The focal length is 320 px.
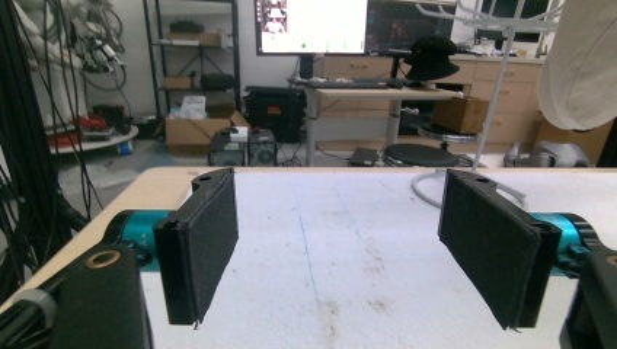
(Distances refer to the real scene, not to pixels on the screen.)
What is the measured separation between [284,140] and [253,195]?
2.580m

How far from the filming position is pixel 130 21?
280.9 cm

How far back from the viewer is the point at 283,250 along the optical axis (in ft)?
0.919

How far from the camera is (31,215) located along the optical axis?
1001mm

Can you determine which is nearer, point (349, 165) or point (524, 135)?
point (349, 165)

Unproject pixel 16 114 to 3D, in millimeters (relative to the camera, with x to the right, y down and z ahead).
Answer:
(-837, -172, 899)

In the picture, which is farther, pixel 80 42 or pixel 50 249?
pixel 80 42

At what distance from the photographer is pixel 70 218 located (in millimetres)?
1072

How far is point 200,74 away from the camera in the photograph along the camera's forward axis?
3.083 m

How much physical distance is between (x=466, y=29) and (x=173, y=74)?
2.815 m

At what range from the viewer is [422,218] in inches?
13.64

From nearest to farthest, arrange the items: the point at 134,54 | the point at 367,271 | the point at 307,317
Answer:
the point at 307,317 → the point at 367,271 → the point at 134,54

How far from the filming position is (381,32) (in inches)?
73.09

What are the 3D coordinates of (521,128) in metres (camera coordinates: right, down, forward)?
(1.972, -0.422, 2.909)

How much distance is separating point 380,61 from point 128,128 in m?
2.173

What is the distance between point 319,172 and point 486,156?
281.2 cm

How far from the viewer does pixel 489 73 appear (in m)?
2.704

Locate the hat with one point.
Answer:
[582,74]
